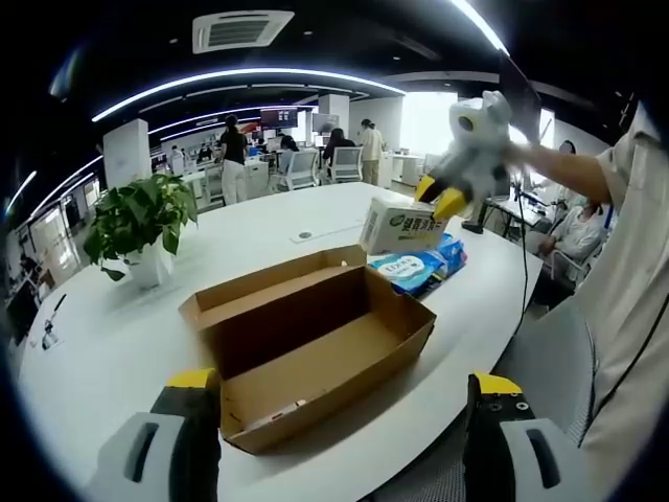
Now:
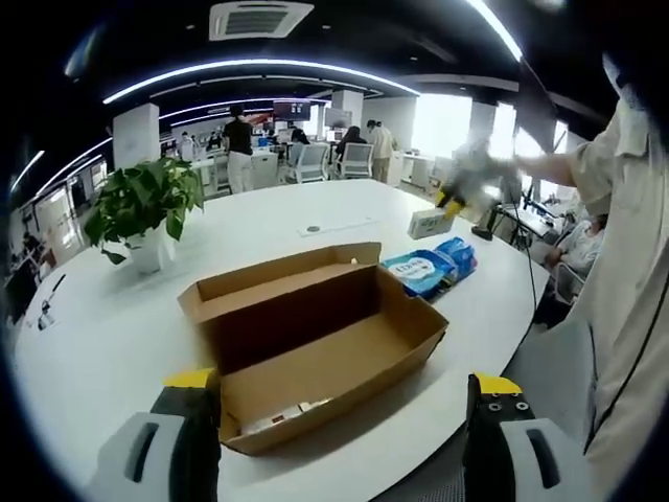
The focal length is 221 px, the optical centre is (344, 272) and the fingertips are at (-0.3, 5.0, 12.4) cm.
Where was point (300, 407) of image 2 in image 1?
[297, 404]
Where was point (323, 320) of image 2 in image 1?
[316, 322]
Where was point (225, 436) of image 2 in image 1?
[227, 433]
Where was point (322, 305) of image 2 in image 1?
[314, 307]
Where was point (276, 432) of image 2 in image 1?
[275, 428]
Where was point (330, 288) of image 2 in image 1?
[321, 290]
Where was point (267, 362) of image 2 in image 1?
[266, 365]
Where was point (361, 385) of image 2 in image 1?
[351, 379]
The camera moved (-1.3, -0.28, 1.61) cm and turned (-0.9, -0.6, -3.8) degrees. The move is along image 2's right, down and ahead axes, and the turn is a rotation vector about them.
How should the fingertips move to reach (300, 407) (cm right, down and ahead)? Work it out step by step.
Match in image 1: (297, 404)
Lens distortion: too large to triangulate
Estimated depth ≈ 21.5 cm
Right of the camera ≈ -5.0 cm
Down from the camera ≈ 15.4 cm
Offset = (right, down, depth) − fingertips = (-5.0, 15.4, 21.5) − (-0.3, 5.0, 12.4) = (-4.7, 10.4, 9.1) cm
If I closed now, would that point be between the fingertips? no
